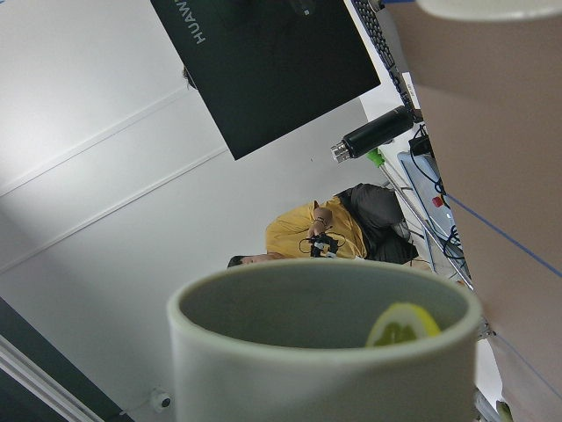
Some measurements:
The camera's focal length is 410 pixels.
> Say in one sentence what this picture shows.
A tilted view shows a pale cup with a slice of fruit close to the camera, with a person in a yellow top and a dark Huawei-branded screen behind it.
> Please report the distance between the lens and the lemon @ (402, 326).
The lemon @ (402, 326) sits about 0.16 meters away.
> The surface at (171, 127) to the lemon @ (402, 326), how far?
I'd say 2.60 meters.
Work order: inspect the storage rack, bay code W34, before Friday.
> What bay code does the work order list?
W34
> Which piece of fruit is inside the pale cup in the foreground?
a lemon slice
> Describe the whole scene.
The view is tilted, with a large pale cup holding a yellow slice in the foreground. Behind it are a black bottle, a keyboard, cables and the back of a dark Huawei-branded screen. A person in a yellow top and dark trousers is in the background against pale walls.
